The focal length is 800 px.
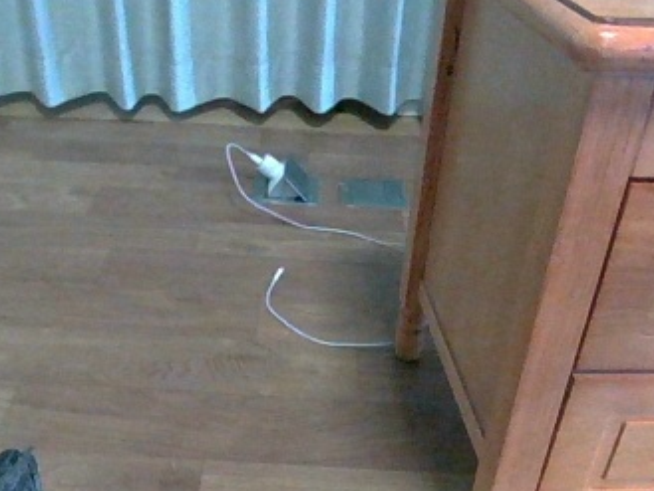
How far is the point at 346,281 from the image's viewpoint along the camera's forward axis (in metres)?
1.20

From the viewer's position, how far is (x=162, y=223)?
1332 mm

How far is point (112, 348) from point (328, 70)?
92.8 cm

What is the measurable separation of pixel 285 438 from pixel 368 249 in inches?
18.68

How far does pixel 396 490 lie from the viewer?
824mm

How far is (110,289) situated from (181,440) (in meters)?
0.34

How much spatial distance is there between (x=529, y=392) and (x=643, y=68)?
0.785 ft

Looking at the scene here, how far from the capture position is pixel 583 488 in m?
0.63

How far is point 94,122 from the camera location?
173.5cm

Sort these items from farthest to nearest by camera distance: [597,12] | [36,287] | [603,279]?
[36,287], [603,279], [597,12]

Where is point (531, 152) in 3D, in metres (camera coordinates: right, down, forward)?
(0.141, -0.063, 0.566)

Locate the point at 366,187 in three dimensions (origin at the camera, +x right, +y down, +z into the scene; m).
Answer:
(0.072, -0.105, 1.504)

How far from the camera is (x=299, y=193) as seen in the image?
1466 millimetres

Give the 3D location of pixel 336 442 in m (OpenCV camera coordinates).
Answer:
(0.011, 0.223, 0.885)

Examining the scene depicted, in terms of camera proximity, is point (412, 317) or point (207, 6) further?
point (207, 6)

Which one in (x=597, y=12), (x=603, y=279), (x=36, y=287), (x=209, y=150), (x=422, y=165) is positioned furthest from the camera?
(x=209, y=150)

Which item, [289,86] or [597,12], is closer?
[597,12]

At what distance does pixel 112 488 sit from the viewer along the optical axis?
0.80 metres

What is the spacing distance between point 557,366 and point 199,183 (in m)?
1.02

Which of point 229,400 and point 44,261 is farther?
point 44,261

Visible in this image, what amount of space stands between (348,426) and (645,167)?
1.699 ft

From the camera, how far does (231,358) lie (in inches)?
39.73

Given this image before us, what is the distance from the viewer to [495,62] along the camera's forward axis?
66.0 centimetres
